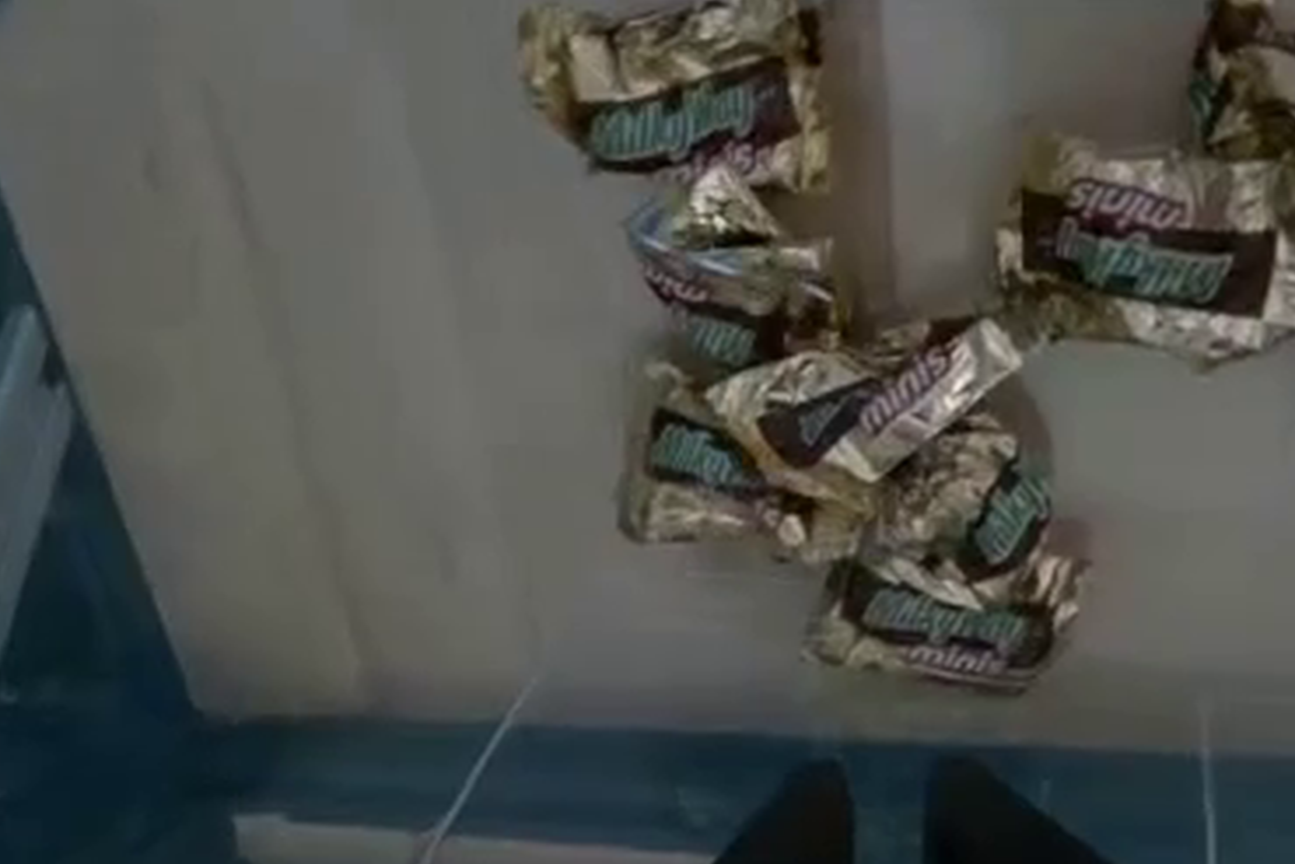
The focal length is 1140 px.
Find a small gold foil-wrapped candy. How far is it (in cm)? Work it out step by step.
Pixel: (736, 278)
Opposite edges: (695, 180), (786, 350)
Size in the image = sqrt((786 - 695)**2 + (350 - 180)**2) = 193 px
Real size ~ 3.2 cm
Depth = focal length * real size / size in the image = 1140 * 3.2 / 193 = 18.9 cm
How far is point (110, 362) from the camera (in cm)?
25.7
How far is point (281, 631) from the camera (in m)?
0.280
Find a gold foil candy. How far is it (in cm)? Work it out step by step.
Pixel: (887, 631)
Opposite edges: (817, 622), (1072, 622)
Size in the image = 1072 - 817 = 255 px
Real size ~ 4.9 cm
Depth = focal length * real size / size in the image = 1140 * 4.9 / 255 = 21.9 cm
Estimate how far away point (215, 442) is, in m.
0.259
